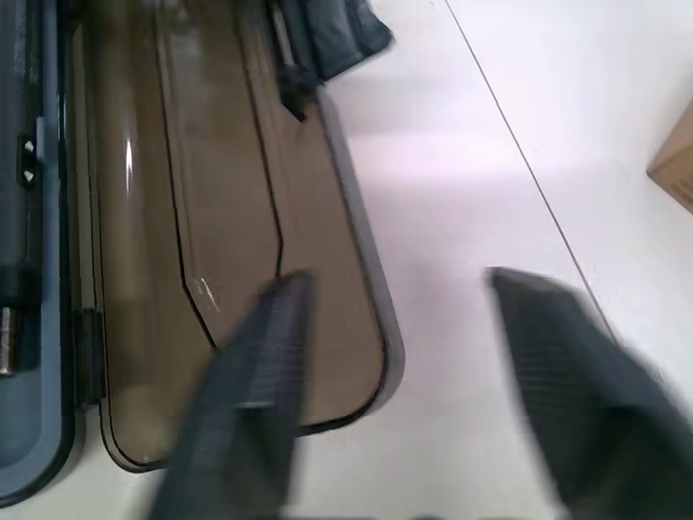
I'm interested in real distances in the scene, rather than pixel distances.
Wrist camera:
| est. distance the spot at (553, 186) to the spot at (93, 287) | 23.2 centimetres. |
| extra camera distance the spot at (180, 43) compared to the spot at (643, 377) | 11.7 centimetres. |
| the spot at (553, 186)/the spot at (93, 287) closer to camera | The spot at (93, 287). |
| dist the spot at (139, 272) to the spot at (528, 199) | 19.4 centimetres. |
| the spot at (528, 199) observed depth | 23.0 centimetres. |
